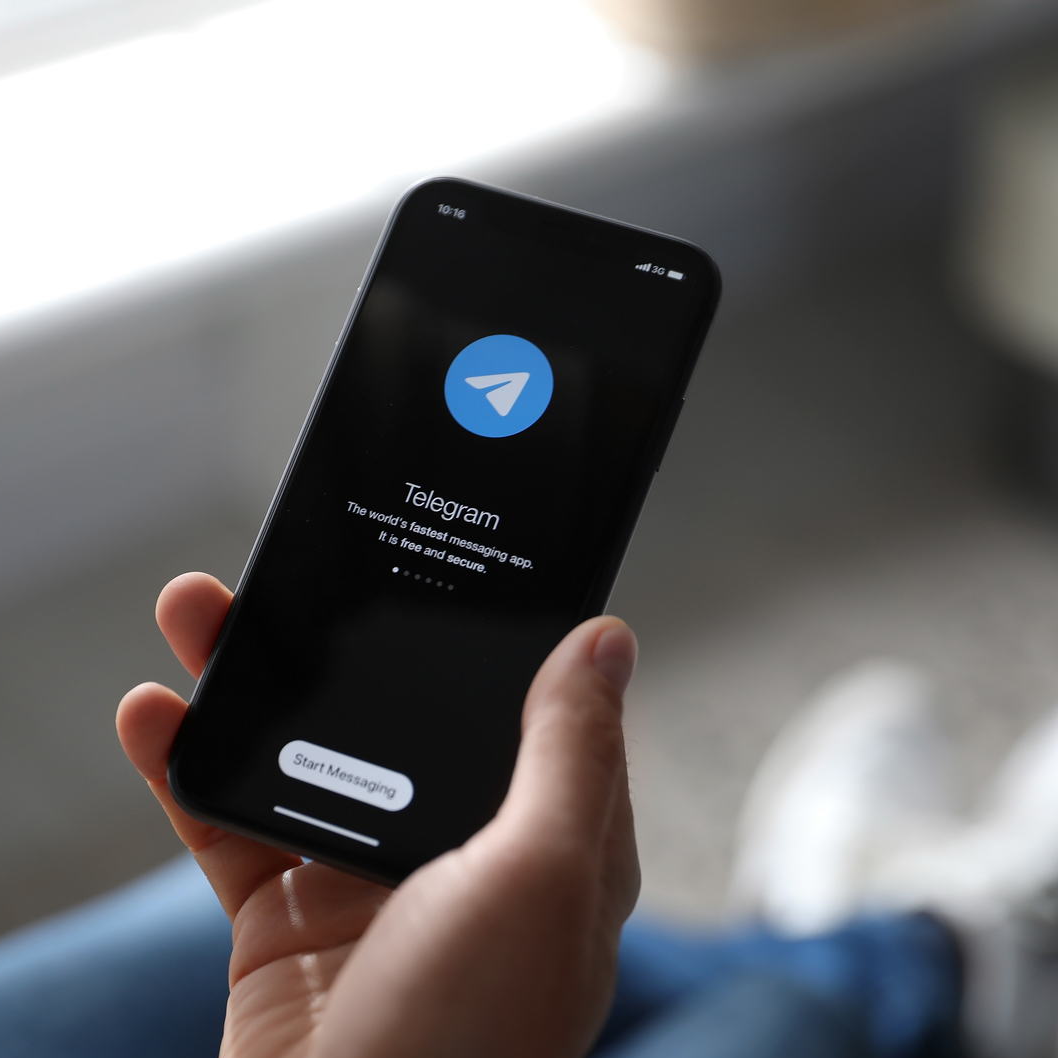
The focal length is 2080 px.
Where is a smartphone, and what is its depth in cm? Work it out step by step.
Location: (442, 525)
Edge pixels: (284, 847), (591, 218)
Apparent span = sqrt((591 - 284)^2 + (847 - 218)^2) = 700 px
Physical span: about 14.3 cm
Distance from the camera = focal length * physical span / apparent span = 2080 * 14.3 / 700 = 42.5 cm
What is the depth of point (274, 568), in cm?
42.8
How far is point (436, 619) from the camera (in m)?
0.423
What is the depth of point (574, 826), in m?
0.370
